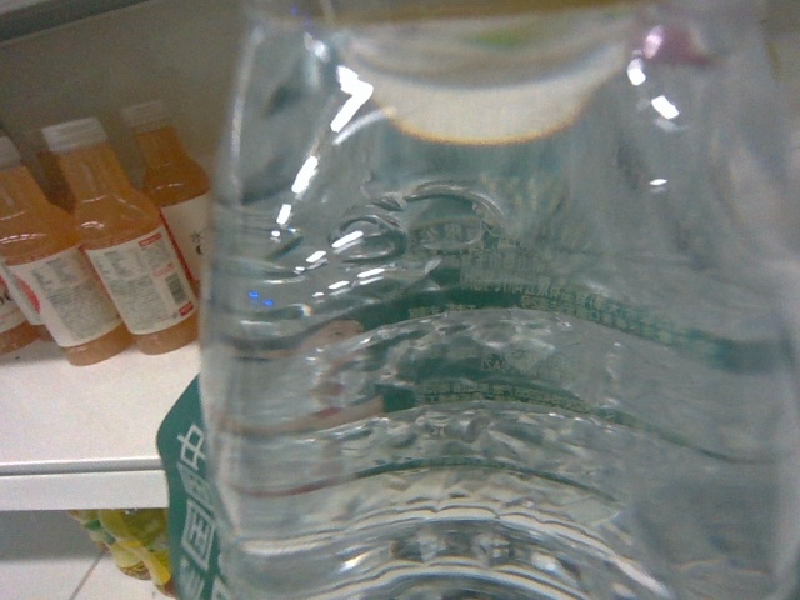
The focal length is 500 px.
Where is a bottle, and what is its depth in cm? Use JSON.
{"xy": [129, 249], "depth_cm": 39.7}
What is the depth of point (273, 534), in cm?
14.9
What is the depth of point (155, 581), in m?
0.545
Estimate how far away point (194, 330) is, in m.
0.450
